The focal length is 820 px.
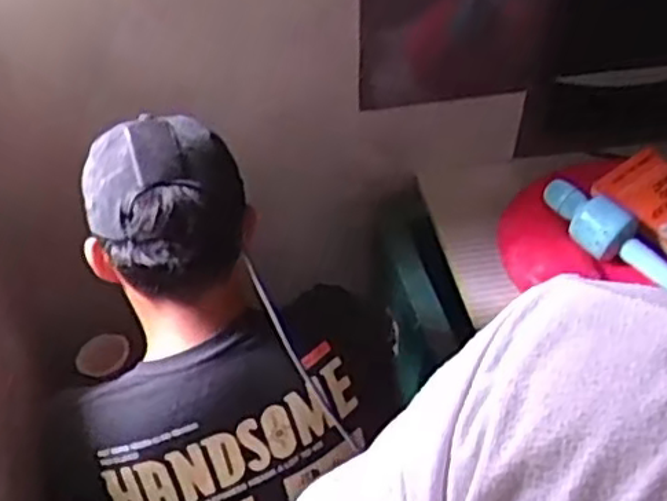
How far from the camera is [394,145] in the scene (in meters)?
1.389

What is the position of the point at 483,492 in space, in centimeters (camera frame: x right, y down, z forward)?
(5.0, 8.1, 27.4)

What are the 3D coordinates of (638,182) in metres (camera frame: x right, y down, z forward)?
(0.464, -0.104, 1.241)

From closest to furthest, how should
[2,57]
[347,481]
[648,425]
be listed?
[648,425] < [347,481] < [2,57]

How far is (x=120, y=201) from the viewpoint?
2.878 ft

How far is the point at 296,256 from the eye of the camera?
1630mm

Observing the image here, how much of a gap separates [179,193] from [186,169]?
0.028 metres

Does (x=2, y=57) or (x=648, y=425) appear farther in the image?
(x=2, y=57)

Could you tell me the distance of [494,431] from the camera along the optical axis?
0.278 metres

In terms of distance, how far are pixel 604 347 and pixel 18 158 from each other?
1.381m

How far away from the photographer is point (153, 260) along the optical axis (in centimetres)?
88.5

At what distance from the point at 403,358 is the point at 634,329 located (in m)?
1.023

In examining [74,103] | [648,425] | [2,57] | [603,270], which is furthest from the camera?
[74,103]

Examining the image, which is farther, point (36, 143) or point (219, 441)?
point (36, 143)

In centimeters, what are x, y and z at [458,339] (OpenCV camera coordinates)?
(20.0, 14.2, 130.5)

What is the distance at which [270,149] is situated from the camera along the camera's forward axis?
1.450 m

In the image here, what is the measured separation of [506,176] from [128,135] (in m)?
0.796

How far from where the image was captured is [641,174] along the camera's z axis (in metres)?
1.256

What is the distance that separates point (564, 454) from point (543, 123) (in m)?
1.189

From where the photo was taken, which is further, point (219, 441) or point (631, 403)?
point (219, 441)

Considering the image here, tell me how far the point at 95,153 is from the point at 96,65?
0.482 metres

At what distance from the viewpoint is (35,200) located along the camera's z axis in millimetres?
1553

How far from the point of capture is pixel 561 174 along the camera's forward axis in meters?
1.309
